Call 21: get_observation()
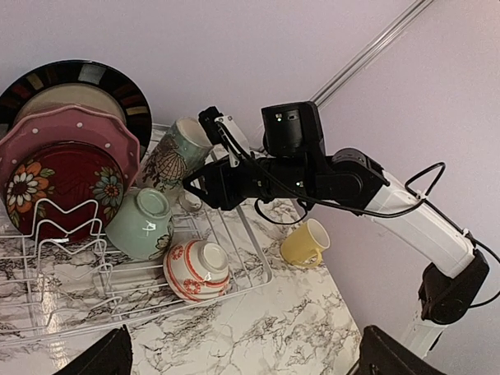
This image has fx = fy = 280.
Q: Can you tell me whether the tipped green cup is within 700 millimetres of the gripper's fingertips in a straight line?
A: yes
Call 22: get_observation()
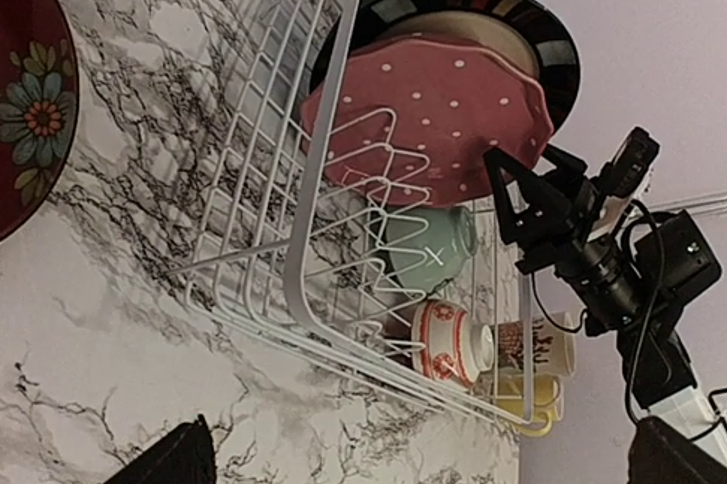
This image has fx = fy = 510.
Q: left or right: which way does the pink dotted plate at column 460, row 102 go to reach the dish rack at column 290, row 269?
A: left
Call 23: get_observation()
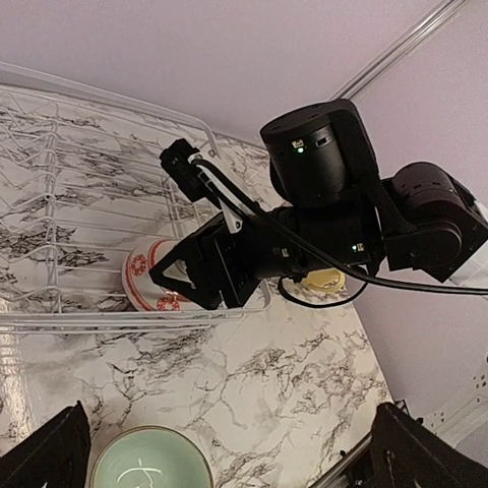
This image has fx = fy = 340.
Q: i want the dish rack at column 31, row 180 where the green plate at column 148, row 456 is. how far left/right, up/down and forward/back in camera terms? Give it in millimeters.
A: 183 millimetres to the right / 283 millimetres down / 118 millimetres back
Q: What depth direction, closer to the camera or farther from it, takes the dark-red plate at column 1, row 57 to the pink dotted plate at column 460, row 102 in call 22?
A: farther
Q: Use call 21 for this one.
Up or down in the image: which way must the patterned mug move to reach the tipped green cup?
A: down
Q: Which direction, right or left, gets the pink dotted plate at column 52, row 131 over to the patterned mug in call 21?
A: right
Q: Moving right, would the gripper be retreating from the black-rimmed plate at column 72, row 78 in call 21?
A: yes
